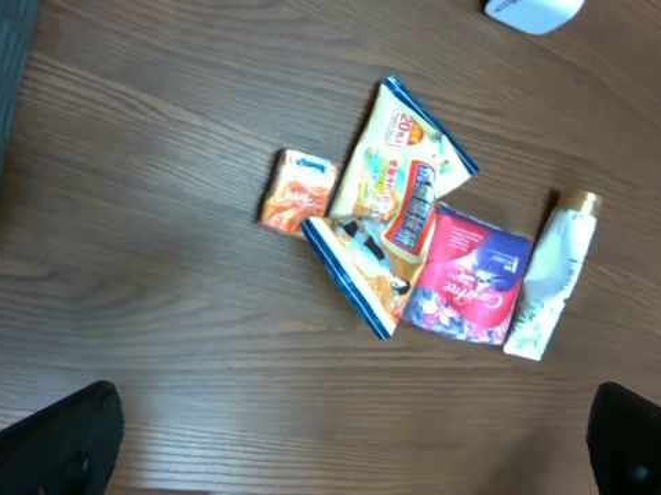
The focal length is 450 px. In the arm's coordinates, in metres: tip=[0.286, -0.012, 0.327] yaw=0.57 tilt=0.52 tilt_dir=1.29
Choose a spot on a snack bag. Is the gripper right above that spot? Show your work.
Snack bag: pixel (411, 164)
Where the gripper would land: (196, 243)
Error right in the image ≈ 0.195 m
Error up in the image ≈ 0.075 m
Image right, in the arm's axes = (cos(yaw), sin(yaw)) = (cos(0.57), sin(0.57)) = (0.842, 0.540)
Image up, in the arm's axes = (-sin(yaw), cos(yaw)) = (-0.540, 0.842)
Move = error right × image right + error up × image up = 0.195 × (0.842, 0.540) + 0.075 × (-0.540, 0.842) = (0.124, 0.168) m
Target = tip + move = (0.286, -0.012) + (0.124, 0.168) = (0.410, 0.156) m
Length of the move = √(0.124² + 0.168²) = 0.209 m
Lined up (within 0.02 m)? 0.209 ≥ 0.02, so no
